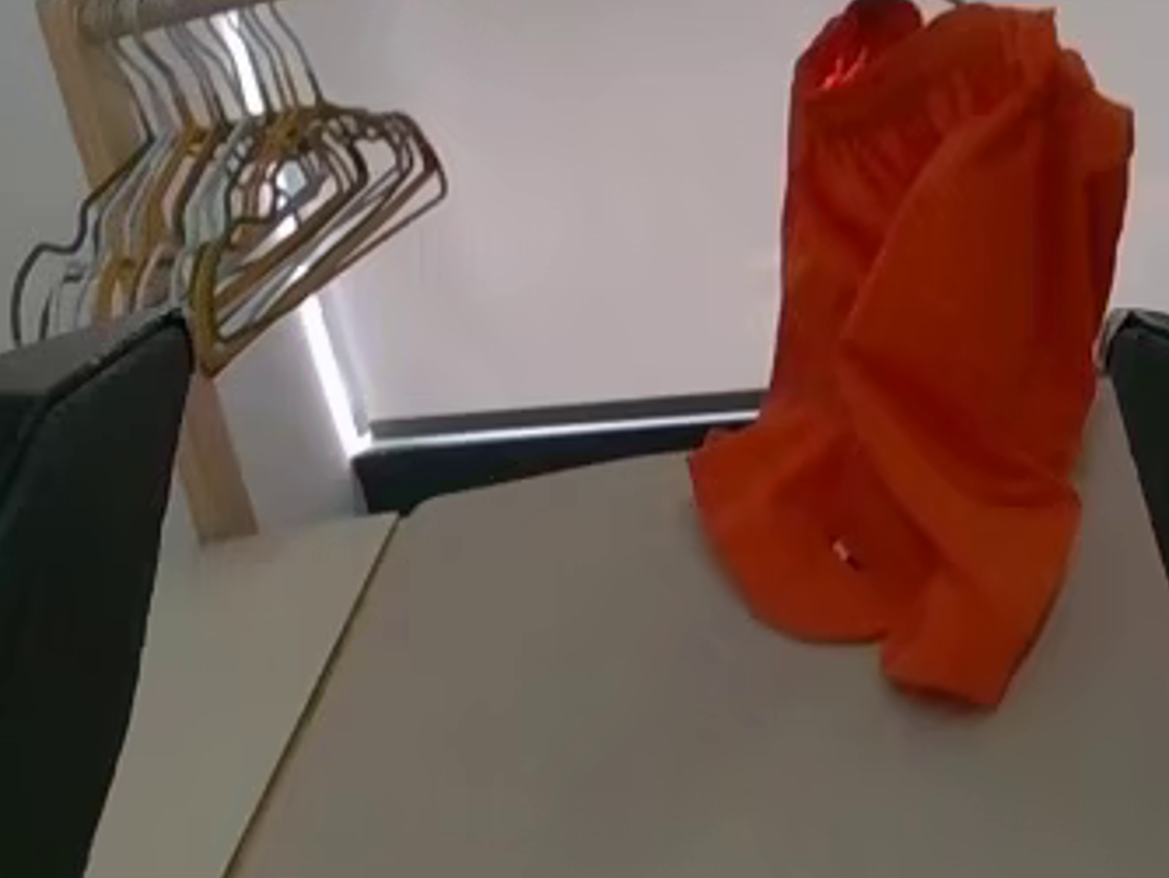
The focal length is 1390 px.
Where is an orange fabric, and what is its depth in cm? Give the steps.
Position in the image: (890, 508)
Opposite edges: (846, 642), (1011, 12)
Size in pixels = sqrt((1011 - 846)^2 + (642 - 12)^2) = 651 px
Physical size ≈ 29.9 cm
Distance = focal length * physical size / size in pixels = 1390 * 29.9 / 651 = 63.8 cm
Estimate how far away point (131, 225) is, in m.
0.79
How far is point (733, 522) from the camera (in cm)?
66.6
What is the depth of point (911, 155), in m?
0.69
